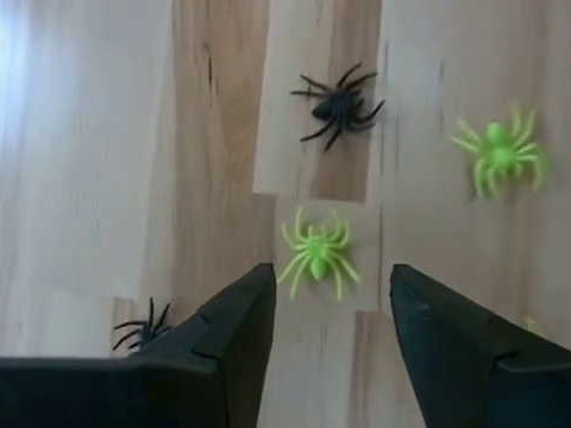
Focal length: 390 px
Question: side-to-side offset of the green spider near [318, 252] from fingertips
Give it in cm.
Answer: 0.5 to the left

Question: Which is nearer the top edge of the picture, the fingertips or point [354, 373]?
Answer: the fingertips

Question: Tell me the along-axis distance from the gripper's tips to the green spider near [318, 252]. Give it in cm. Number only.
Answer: 3.1

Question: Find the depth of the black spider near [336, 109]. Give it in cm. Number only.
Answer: 14.0

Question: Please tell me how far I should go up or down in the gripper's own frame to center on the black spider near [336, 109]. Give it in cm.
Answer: 4.4 up

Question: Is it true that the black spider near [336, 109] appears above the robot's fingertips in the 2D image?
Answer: yes

